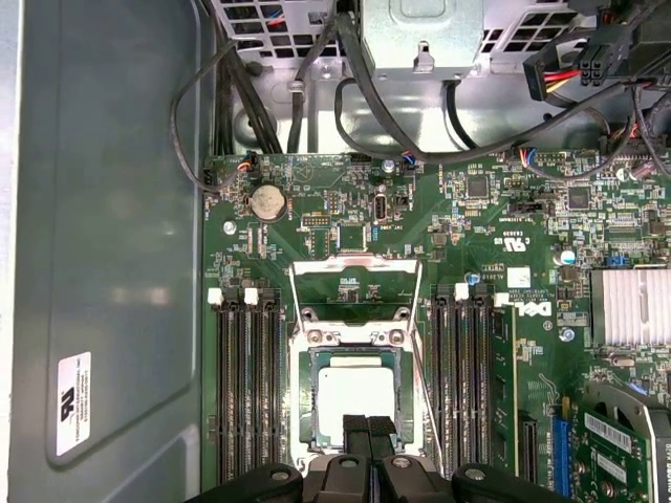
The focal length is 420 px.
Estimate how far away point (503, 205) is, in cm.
24.1
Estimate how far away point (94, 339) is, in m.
0.148
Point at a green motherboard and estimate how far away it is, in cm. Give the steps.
Location: (476, 256)
Edge pixels: (201, 324), (601, 329)
Size in the image = √((601 − 201)² + (329 − 324)²) = 400 px
Real size ≈ 23.0 cm
Depth = focal length × real size / size in the image = 420 × 23.0 / 400 = 24.1 cm
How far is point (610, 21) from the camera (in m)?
0.165
